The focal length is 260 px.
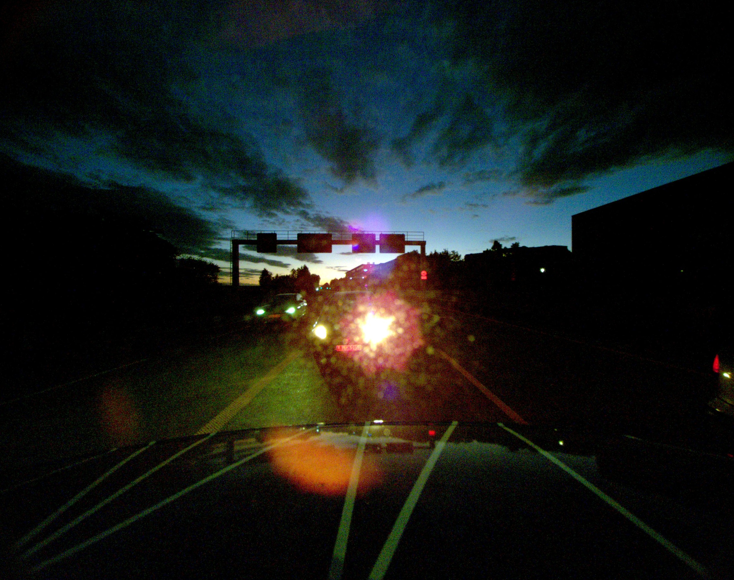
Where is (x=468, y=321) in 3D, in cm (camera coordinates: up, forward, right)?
(-128, 1179, 457)

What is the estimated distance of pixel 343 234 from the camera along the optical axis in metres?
29.3

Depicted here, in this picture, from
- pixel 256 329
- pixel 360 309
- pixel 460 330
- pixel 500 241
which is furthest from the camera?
pixel 500 241

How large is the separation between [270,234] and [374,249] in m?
12.3

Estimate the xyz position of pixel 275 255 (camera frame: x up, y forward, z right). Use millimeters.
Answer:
(4408, 30030, -10806)

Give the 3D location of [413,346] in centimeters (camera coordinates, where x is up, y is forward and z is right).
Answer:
(-150, 722, 125)

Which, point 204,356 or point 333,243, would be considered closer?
point 204,356

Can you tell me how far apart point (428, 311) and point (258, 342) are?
421 inches

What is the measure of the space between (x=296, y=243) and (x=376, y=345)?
26250mm

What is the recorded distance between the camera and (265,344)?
27.2ft

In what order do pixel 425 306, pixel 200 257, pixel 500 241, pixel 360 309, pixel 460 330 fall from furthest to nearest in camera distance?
pixel 500 241
pixel 200 257
pixel 425 306
pixel 460 330
pixel 360 309

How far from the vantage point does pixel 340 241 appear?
29.2 meters

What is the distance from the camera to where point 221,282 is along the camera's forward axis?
92.9 feet

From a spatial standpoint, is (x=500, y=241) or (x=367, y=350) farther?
(x=500, y=241)

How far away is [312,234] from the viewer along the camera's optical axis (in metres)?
29.2

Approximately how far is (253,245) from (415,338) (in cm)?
2652

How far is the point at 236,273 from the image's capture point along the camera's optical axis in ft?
94.5

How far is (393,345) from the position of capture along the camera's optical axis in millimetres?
7478

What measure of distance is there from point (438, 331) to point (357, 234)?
2273 centimetres

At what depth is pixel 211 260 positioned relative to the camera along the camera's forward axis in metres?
26.6

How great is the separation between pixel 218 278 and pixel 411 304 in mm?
22011

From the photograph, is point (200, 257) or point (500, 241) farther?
point (500, 241)

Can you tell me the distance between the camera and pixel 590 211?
4805cm
